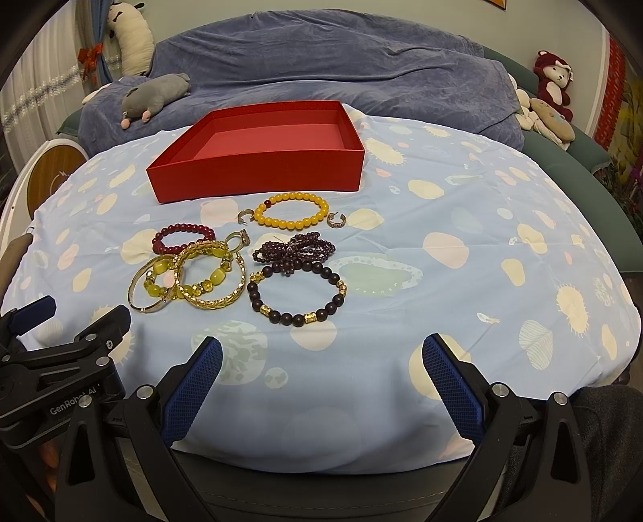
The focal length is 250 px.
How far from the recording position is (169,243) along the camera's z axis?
8.19 inches

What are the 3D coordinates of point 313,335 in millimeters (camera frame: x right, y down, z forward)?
(-6, 42, 155)

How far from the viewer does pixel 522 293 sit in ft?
0.58

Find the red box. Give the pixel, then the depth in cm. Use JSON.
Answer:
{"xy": [257, 168], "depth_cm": 23.0}

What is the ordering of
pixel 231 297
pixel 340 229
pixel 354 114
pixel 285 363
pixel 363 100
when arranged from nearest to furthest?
pixel 285 363 < pixel 231 297 < pixel 340 229 < pixel 354 114 < pixel 363 100

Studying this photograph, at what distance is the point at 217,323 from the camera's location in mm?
159

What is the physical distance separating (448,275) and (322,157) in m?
0.16

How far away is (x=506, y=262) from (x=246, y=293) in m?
0.24

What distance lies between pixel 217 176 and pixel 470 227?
10.74 inches

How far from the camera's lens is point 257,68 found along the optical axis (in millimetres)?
955

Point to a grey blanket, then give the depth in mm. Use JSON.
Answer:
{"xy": [322, 60], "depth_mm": 936}

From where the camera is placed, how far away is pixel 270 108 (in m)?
0.37

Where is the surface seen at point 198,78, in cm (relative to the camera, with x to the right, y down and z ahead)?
(-72.2, -111.2, 99.2)

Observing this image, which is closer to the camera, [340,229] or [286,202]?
[340,229]

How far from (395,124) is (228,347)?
0.51 metres

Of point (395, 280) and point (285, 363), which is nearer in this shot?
point (285, 363)

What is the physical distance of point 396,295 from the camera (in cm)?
17.5

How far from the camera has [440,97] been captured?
2.763 ft

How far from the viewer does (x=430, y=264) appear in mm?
195
